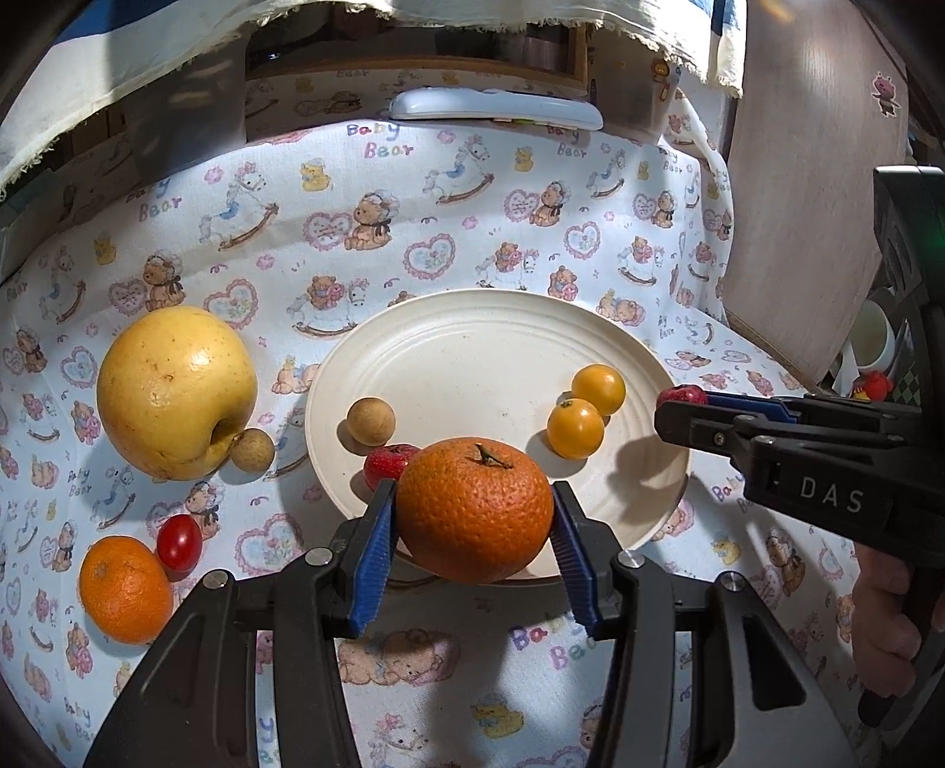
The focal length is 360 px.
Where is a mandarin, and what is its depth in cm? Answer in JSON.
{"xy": [473, 502], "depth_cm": 9.3}
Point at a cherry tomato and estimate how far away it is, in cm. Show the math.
Pixel: (576, 425)
Edges: (552, 448), (597, 410)
Size in the image = √((597 − 552)² + (448 − 410)²) = 59 px
Real size ≈ 2.7 cm
Distance from the camera = focal length × real size / size in the image = 360 × 2.7 / 59 = 16.5 cm
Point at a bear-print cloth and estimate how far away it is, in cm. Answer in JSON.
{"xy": [300, 233], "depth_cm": 17.5}
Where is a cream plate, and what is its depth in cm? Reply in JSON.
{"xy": [473, 361], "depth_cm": 22.0}
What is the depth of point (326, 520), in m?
0.149
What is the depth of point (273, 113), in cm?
18.7
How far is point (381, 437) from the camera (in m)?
0.167
